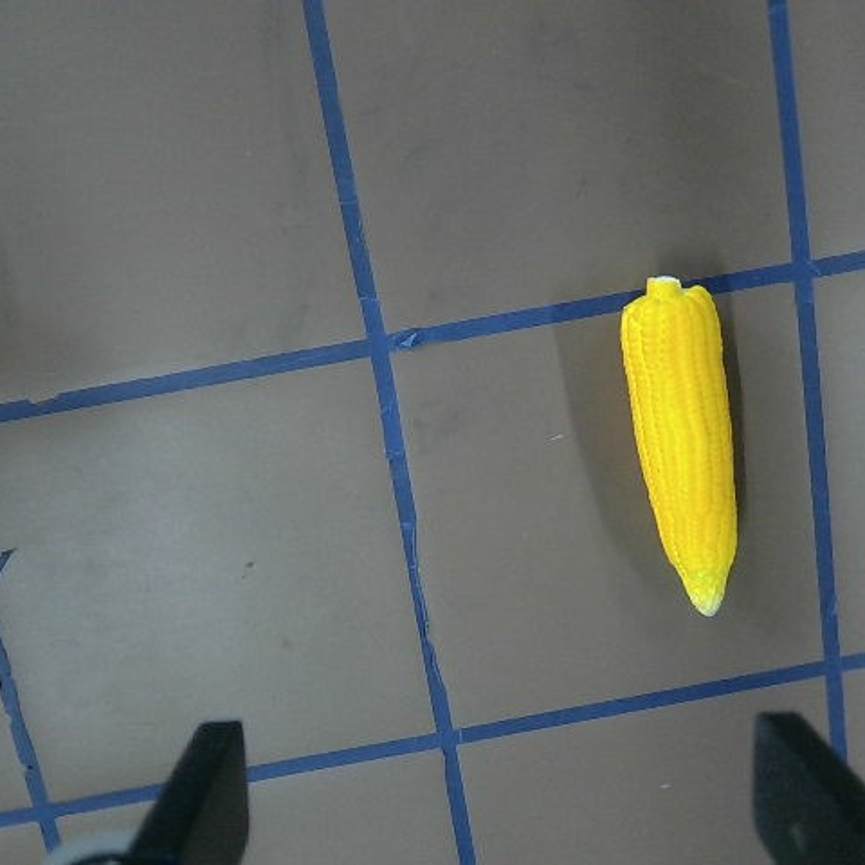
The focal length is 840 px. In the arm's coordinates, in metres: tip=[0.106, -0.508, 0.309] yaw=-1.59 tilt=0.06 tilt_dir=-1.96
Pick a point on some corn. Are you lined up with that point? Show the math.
Corn: at (671, 328)
Going straight down, the gripper lands at: (429, 467)
Gap right in the image ≈ 0.121 m
Gap up in the image ≈ 0.076 m
Image right, in the arm's axes = (cos(yaw), sin(yaw)) = (cos(-1.59), sin(-1.59)) = (-0.019, -1.000)
Image up, in the arm's axes = (-sin(yaw), cos(yaw)) = (1.000, -0.019)
Move = gap right · image right + gap up · image up = 0.121 · (-0.019, -1.000) + 0.076 · (1.000, -0.019) = (0.074, -0.122) m
New position = tip + move = (0.106, -0.508) + (0.074, -0.122) = (0.180, -0.630) m
Length of the move = √(0.074² + (-0.122)²) = 0.143 m
Lined up (within 0.02 m)? 0.143 ≥ 0.02, so no
